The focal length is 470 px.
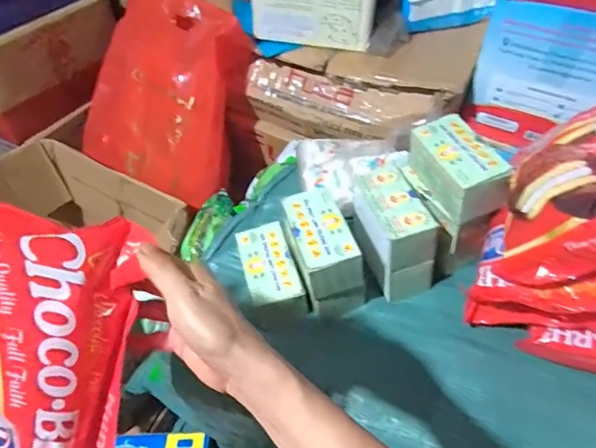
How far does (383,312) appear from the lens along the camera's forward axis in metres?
0.688

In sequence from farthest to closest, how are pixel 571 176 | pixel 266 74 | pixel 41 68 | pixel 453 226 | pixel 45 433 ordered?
pixel 41 68 → pixel 266 74 → pixel 453 226 → pixel 571 176 → pixel 45 433

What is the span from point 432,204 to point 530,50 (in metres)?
0.370

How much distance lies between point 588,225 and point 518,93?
491 millimetres

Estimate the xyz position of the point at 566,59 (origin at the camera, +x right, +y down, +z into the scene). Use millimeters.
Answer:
(457, -279, 794)

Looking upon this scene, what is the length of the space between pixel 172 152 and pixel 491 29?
0.683m

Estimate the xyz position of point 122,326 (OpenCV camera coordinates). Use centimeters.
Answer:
(-13.2, 7.7, 35.1)

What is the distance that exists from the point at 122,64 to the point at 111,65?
28mm

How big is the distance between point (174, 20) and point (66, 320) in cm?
82.6

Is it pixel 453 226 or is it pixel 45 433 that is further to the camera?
pixel 453 226

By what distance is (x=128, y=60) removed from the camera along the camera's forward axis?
111.0 cm

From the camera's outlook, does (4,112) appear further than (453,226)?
Yes

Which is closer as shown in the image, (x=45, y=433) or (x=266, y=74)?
(x=45, y=433)

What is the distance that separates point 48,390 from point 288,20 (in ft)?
2.715

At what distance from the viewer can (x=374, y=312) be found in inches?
27.05

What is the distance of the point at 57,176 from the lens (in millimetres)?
1089

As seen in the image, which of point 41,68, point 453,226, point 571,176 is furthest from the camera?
point 41,68

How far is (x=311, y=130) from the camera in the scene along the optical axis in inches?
39.55

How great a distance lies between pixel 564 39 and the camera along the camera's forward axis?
0.774 meters

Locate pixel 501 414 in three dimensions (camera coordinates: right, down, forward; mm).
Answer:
(265, 247, 605)

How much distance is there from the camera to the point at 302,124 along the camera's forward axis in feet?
3.355

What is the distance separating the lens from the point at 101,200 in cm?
116.7

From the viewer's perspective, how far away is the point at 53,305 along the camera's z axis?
31.7 centimetres
